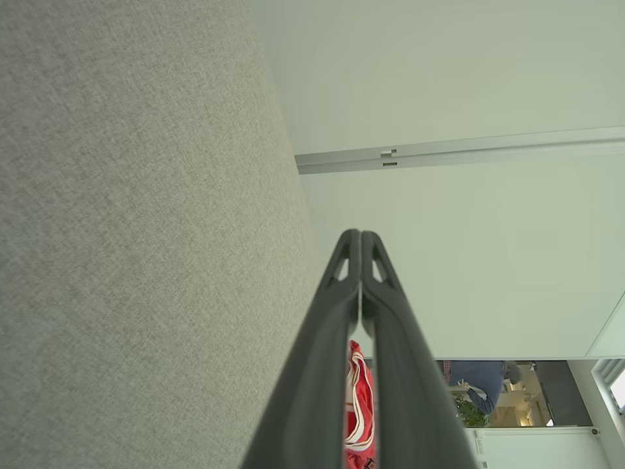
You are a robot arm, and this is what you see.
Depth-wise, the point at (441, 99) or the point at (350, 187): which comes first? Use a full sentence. Of the two, the point at (441, 99) and the point at (350, 187), the one nearest the camera is the point at (441, 99).
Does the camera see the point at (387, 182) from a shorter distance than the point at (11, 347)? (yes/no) No
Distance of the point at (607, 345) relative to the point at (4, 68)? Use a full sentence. The 3D distance between the point at (4, 68) and the point at (607, 345) comes to 1608 millimeters.
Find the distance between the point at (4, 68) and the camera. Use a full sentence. The z-distance from the camera to the point at (4, 68) is 109 millimeters.
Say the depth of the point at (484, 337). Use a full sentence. The depth of the point at (484, 337) is 1153 millimeters.
